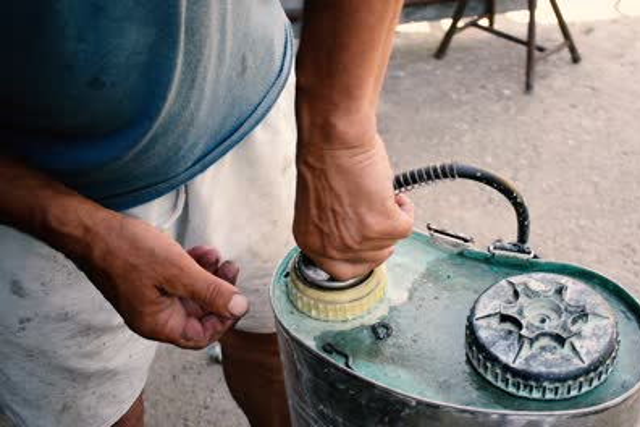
> Compute the norm of the vector from the round metal lid at (542, 337) to the threaded cap at (336, 296).
Around 0.198 metres.
> Width of the round metal lid at (542, 337) greater than 0.19 metres? Write 1 for yes and 0 for no.
0
> Check the length of the threaded cap at (336, 296).
Maybe 0.092 metres.
